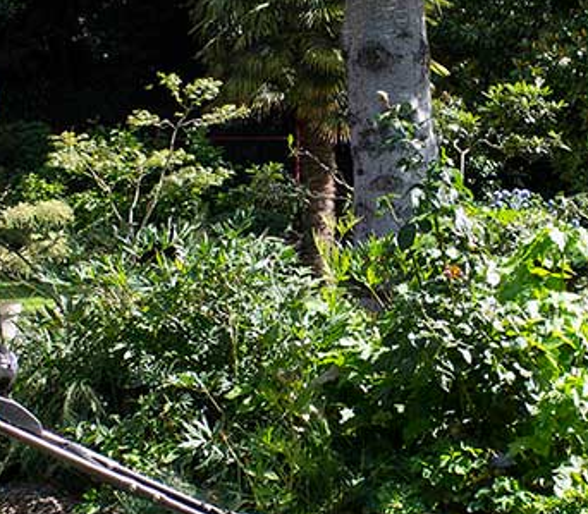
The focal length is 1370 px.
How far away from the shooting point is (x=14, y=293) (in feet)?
45.8

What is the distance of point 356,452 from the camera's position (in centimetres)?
639

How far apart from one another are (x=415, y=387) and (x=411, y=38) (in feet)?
10.0

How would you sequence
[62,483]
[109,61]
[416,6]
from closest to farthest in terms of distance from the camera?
[62,483] < [416,6] < [109,61]

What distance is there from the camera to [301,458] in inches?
242

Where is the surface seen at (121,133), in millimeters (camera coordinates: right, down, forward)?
(-1116, -800, 8796)

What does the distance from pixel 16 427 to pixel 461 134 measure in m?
5.04

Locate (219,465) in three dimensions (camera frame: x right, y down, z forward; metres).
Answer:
(-0.35, 0.96, 6.33)

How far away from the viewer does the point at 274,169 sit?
911 centimetres

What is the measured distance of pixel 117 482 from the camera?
3.93 meters

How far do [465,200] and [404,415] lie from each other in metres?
1.04

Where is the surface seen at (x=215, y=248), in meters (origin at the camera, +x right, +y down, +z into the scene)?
(-0.40, -0.04, 6.93)

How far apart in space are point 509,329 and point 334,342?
3.17ft

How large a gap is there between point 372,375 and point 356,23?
297 cm

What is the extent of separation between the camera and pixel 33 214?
9.96m

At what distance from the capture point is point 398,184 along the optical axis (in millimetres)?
8099

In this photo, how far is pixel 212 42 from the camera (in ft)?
52.5

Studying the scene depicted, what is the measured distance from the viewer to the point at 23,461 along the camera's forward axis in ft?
23.7

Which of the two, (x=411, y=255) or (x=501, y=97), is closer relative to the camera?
(x=411, y=255)

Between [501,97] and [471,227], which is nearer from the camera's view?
[471,227]

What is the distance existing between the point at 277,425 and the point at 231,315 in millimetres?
659

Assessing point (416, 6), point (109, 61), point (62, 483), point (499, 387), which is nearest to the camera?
point (499, 387)

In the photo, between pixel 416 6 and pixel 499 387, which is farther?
pixel 416 6
